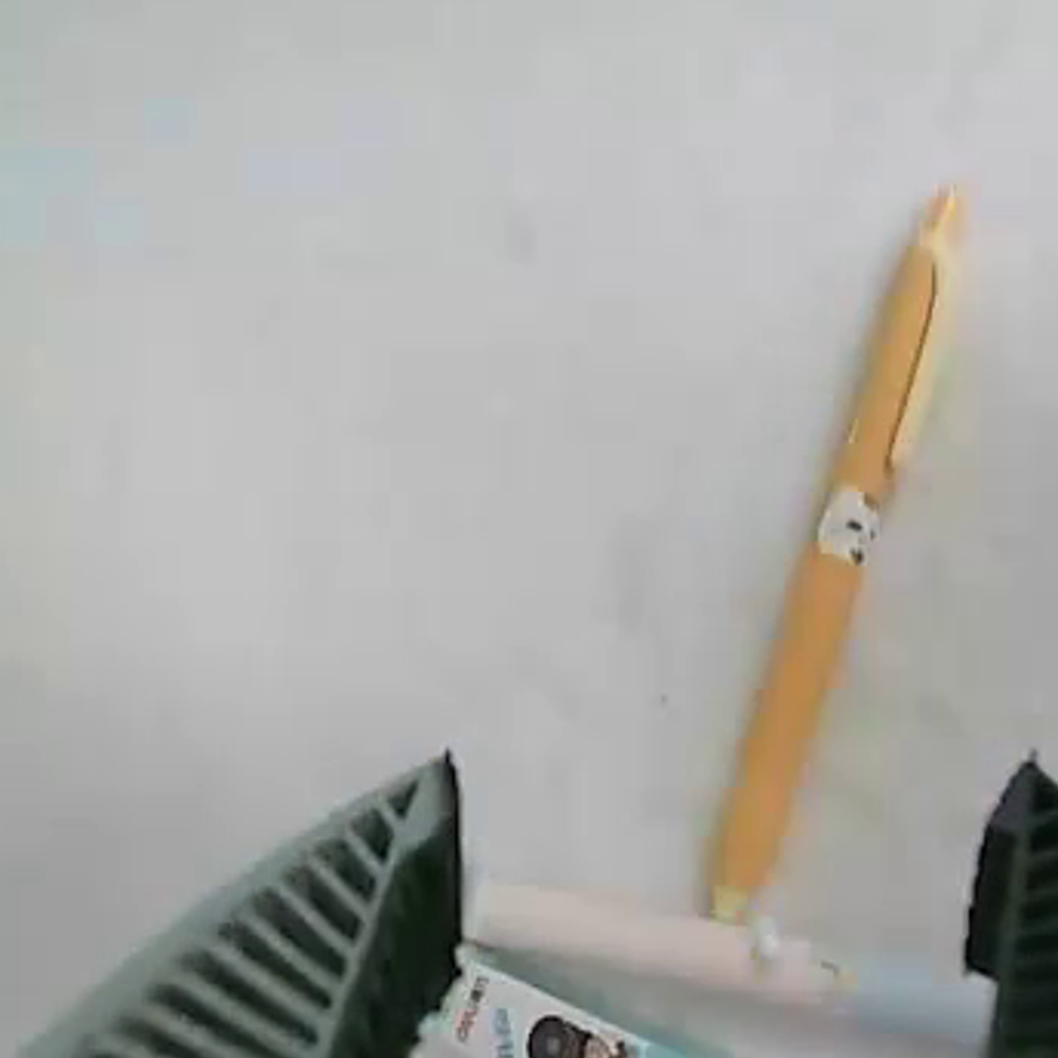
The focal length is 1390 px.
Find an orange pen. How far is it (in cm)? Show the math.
Location: (902, 355)
Opposite edges: (722, 919), (956, 193)
Size in the image = √((956 − 722)² + (919 − 193)²) = 763 px
Real size ≈ 14.6 cm
Depth = focal length × real size / size in the image = 1390 × 14.6 / 763 = 26.6 cm
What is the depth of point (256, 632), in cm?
29.7
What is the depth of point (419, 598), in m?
0.288
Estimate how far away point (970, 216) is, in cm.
27.4
